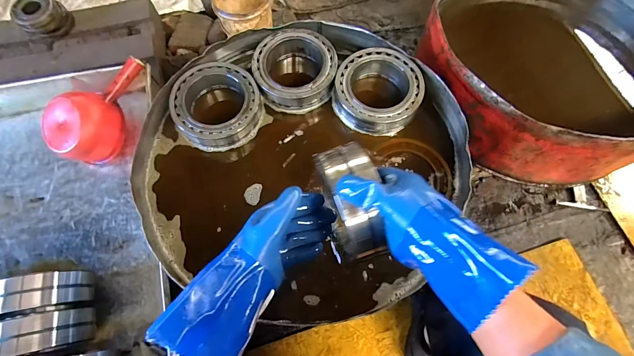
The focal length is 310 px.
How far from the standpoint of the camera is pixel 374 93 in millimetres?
642

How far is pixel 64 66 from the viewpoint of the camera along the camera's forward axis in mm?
834

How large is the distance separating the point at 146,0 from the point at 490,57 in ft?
3.73

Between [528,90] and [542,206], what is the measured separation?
0.42m

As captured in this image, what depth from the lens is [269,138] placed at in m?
0.58

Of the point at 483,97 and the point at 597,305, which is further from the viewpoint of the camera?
the point at 597,305

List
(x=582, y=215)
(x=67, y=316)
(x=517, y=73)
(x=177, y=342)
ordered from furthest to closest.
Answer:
(x=517, y=73) > (x=582, y=215) > (x=67, y=316) > (x=177, y=342)

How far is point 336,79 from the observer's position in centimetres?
57.8

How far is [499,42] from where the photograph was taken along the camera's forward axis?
1.05 m

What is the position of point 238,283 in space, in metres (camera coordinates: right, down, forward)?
(-0.083, 0.111, 0.324)

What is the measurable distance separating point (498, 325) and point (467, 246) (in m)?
0.08

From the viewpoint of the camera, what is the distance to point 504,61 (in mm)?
1069

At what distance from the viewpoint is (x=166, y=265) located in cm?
48.2

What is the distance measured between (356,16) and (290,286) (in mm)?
943

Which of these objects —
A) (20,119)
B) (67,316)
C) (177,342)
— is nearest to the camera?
(177,342)

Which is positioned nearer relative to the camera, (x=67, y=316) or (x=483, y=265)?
(x=483, y=265)

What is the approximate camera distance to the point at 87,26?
867 mm

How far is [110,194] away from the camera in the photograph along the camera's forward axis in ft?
2.35

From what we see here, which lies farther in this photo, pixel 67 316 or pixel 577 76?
pixel 577 76

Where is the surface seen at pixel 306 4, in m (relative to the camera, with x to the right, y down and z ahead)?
(-0.039, -0.598, 1.057)

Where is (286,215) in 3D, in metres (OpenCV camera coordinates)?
(-0.037, 0.044, 0.363)

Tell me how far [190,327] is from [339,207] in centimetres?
19.9

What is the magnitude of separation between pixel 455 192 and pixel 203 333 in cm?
45.6
